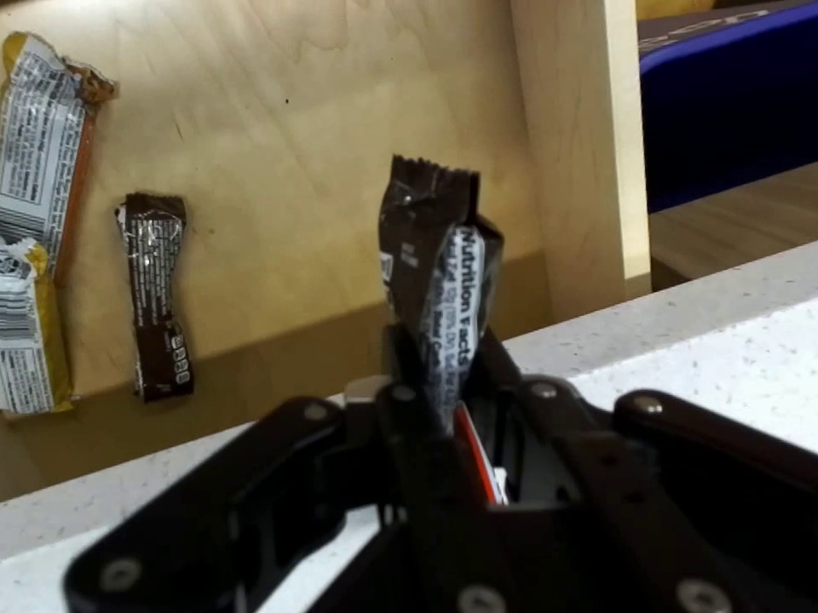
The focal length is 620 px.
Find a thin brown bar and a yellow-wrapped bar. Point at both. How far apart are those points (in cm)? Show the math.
Thin brown bar: at (158, 299), depth: about 32.7 cm
Yellow-wrapped bar: at (15, 340), depth: about 31.2 cm
Gap across the image: about 7.1 cm
Depth gap = 32.7 - 31.2 = 1.5 cm
Distance = sqrt(gap across the image^2 + depth gap^2) = sqrt(7.1^2 + 1.5^2) = 7.3 cm
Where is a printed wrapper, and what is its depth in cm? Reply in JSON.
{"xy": [430, 243], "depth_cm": 13.7}
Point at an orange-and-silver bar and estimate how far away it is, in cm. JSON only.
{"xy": [37, 157], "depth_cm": 29.5}
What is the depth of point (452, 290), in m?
0.136
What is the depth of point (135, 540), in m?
0.088
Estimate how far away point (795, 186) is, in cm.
37.8
